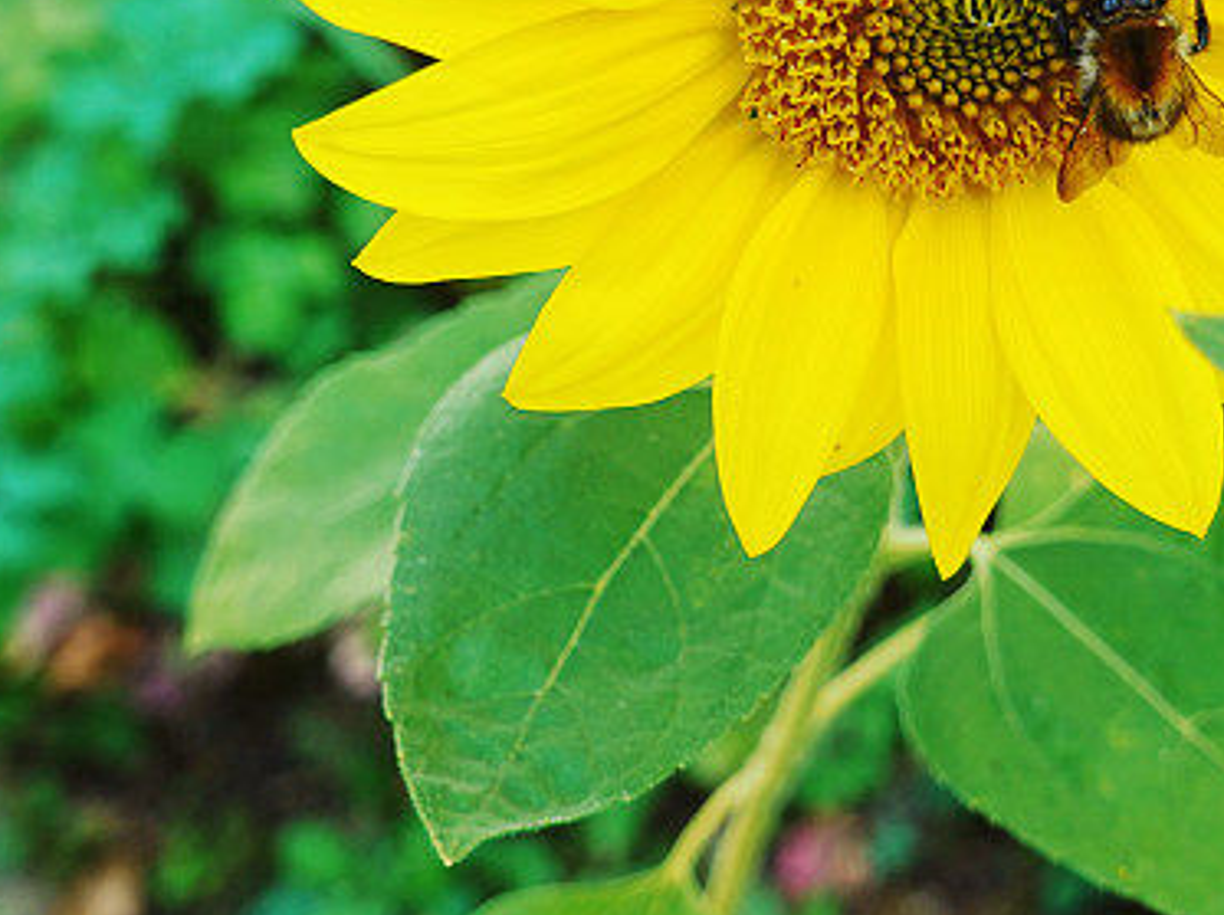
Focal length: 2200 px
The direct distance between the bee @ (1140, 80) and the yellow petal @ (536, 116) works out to 4.9 cm.
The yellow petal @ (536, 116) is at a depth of 16.5 cm.
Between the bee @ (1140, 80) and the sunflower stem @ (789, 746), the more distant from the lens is the sunflower stem.
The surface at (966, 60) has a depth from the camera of 18.6 cm.
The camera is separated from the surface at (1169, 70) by 17.4 cm.
